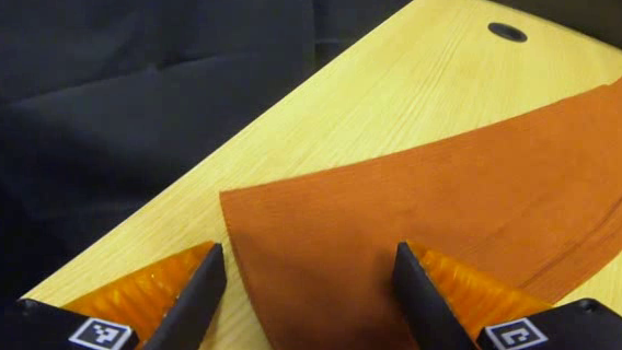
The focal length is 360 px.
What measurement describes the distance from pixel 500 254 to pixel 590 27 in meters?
0.479

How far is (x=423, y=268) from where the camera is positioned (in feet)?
0.421

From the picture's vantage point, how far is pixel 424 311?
0.375ft

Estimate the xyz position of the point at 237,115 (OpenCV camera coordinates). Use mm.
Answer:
(-136, -122, 624)

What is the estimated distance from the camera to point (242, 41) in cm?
51.7

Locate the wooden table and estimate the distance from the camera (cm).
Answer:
(387, 83), 25.5 cm

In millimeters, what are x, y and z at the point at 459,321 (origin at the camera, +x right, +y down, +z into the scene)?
(44, 53, 93)

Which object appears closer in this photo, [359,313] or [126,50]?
[359,313]

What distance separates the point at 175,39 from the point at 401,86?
1.299 ft

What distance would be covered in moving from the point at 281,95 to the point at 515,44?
414 millimetres

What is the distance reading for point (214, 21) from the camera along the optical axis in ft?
1.563

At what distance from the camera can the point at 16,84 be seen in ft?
1.380

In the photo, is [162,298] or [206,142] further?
[206,142]

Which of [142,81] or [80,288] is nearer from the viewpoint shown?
[80,288]

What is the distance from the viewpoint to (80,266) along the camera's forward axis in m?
0.152

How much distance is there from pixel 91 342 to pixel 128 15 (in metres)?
0.523

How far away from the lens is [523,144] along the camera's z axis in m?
0.213

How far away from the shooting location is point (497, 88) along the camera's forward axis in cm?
25.7
